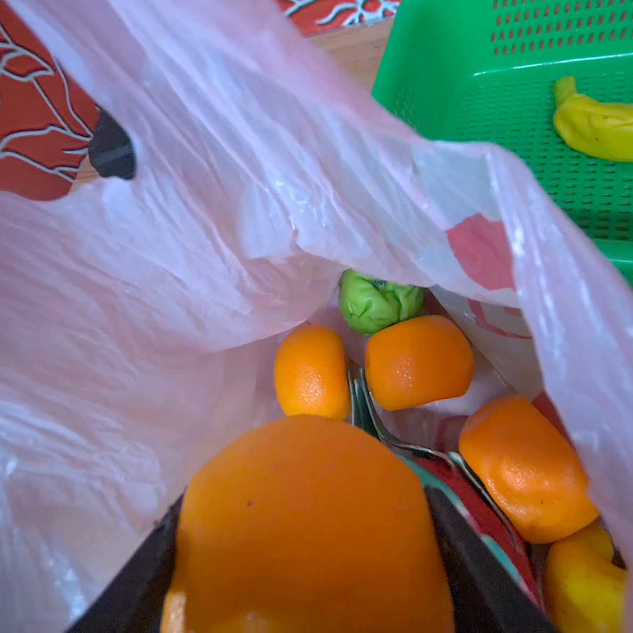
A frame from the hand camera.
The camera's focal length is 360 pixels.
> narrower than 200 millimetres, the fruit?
Yes
